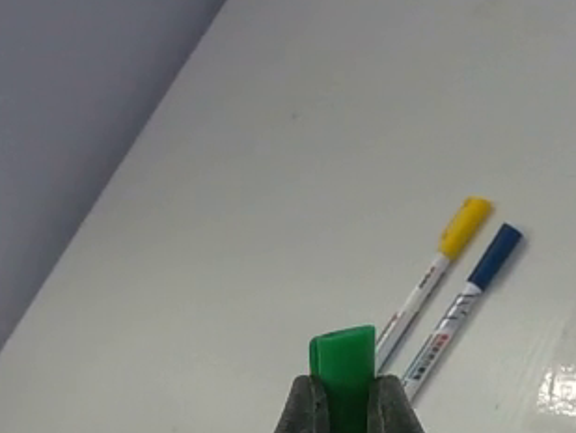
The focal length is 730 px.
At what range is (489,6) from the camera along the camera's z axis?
0.549m

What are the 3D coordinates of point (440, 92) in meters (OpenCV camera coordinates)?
(0.108, -0.086, 0.523)

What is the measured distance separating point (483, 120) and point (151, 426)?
306 millimetres

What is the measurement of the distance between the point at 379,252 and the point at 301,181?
4.75 inches

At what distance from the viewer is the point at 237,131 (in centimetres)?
67.0

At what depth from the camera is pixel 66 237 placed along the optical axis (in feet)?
2.555

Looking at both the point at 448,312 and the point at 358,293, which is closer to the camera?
the point at 448,312

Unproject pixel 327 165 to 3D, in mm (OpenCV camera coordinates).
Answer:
(30, -37, 557)

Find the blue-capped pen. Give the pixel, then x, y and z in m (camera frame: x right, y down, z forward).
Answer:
[466,295], at (0.097, 0.043, 0.391)

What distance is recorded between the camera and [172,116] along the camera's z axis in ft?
2.532

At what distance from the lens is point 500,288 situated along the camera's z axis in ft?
1.278

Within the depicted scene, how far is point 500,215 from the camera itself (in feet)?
1.378

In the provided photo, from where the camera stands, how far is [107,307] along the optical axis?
63.6cm

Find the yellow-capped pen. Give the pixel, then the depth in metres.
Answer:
(429,282), 0.415 metres

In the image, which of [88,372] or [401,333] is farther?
[88,372]

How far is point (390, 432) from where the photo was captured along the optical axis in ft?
0.346

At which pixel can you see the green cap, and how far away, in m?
[345,398], 0.127 m

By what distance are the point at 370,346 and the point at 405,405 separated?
0.067 ft

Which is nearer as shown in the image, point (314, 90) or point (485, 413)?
point (485, 413)

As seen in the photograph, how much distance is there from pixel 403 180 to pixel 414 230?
0.048 m
